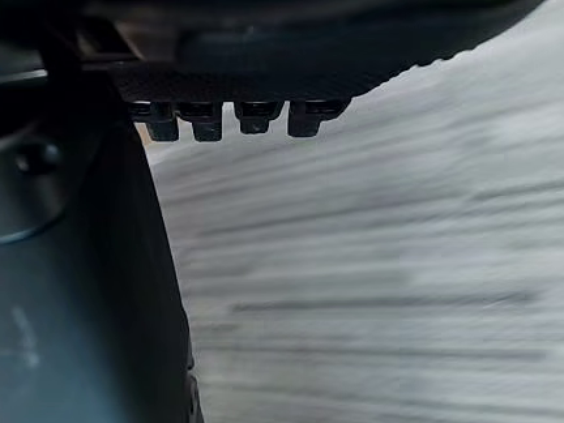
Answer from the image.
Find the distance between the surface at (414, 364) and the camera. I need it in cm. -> 58.0 cm.
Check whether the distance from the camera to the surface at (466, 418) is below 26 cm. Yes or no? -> No.
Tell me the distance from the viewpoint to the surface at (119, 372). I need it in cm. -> 5.5 cm.
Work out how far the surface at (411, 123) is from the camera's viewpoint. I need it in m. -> 0.628 m.
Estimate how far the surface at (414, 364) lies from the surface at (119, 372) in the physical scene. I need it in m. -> 0.598 m.
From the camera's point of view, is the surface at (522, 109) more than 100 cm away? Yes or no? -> No.
